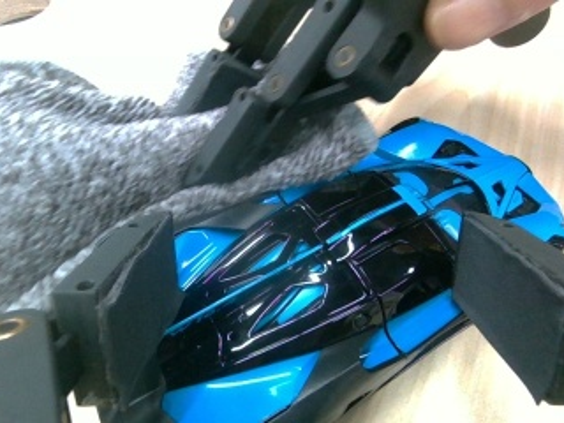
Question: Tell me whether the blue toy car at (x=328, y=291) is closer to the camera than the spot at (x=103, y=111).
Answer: yes

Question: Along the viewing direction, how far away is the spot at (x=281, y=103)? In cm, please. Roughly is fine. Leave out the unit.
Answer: 10

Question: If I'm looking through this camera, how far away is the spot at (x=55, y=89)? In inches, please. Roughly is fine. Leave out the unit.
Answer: 5

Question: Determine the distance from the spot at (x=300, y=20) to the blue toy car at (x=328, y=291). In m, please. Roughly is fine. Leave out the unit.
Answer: 0.09

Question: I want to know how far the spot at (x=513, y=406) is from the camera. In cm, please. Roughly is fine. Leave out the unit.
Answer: 11

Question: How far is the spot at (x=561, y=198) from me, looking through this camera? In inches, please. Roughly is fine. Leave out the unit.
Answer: 6

